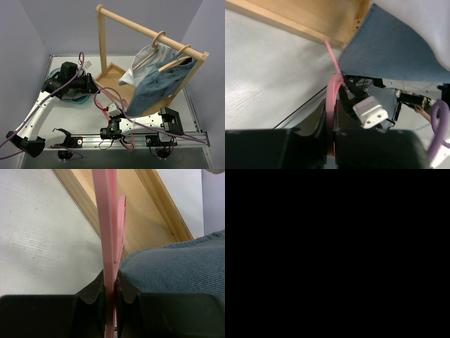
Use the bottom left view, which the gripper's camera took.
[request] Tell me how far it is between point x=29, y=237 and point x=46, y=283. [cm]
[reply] It comes to 8.4 cm.
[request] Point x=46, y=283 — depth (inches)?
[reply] The camera is 9.3 in from point x=46, y=283.
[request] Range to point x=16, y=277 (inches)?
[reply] Estimated at 8.5 in.
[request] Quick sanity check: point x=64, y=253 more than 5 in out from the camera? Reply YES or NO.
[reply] YES
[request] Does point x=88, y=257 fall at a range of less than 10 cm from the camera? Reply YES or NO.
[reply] NO
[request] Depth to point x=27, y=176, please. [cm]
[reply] I'd estimate 24.7 cm.
